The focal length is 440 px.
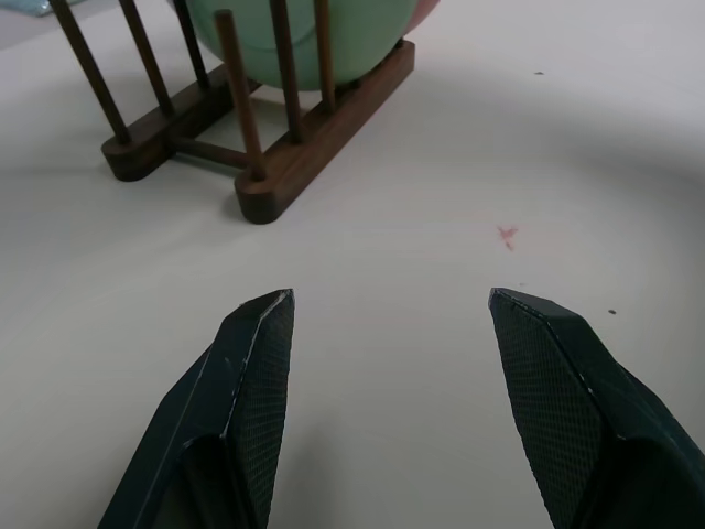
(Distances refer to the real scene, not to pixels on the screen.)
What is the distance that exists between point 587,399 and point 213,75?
1.055 ft

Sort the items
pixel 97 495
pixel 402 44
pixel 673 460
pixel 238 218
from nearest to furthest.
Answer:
pixel 673 460
pixel 97 495
pixel 238 218
pixel 402 44

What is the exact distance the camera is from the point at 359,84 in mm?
284

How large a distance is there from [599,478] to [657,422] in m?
0.011

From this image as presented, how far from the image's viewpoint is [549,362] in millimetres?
74

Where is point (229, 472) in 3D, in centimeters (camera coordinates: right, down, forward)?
(-1.7, 2.9, 6.1)

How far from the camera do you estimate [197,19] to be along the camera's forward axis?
264mm

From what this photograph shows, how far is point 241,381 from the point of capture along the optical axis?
6.6 cm

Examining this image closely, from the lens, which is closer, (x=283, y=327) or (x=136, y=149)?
(x=283, y=327)

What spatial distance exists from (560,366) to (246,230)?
0.179 metres

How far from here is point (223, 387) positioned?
0.212 feet

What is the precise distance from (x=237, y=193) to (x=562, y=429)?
18.6 centimetres

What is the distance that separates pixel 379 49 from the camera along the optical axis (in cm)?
25.2

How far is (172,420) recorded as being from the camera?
0.205 ft

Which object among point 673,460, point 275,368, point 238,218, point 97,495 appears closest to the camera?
point 673,460

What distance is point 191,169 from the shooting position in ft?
0.861

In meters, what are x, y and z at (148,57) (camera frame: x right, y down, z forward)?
(-0.119, -0.122, 0.249)

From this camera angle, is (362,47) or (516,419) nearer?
(516,419)

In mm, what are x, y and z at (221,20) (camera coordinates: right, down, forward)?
(-52, -97, 168)

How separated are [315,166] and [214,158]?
0.060 meters

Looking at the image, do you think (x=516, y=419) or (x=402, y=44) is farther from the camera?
(x=402, y=44)

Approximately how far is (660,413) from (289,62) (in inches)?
8.14

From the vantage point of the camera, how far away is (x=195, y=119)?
283mm
